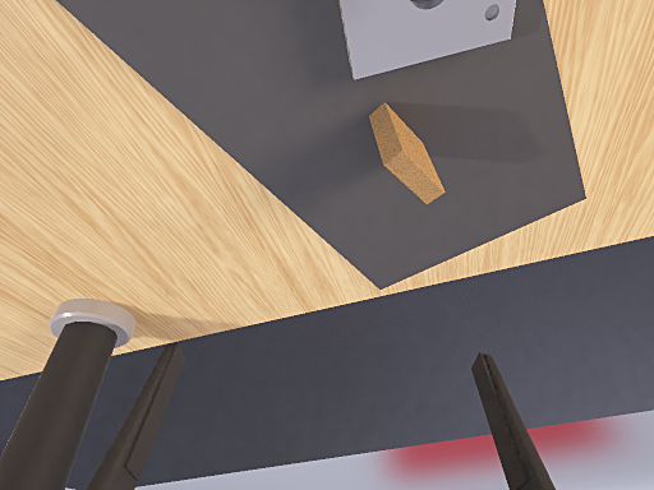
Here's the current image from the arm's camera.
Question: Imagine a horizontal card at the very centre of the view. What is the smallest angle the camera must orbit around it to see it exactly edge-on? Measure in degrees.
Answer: 42

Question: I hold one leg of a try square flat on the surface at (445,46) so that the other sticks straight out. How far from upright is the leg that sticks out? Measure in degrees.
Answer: 0

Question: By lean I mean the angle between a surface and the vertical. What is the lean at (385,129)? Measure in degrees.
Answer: 0

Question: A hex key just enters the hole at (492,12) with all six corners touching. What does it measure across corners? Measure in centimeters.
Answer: 0.9

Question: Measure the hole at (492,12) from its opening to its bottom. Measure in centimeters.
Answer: 0.4

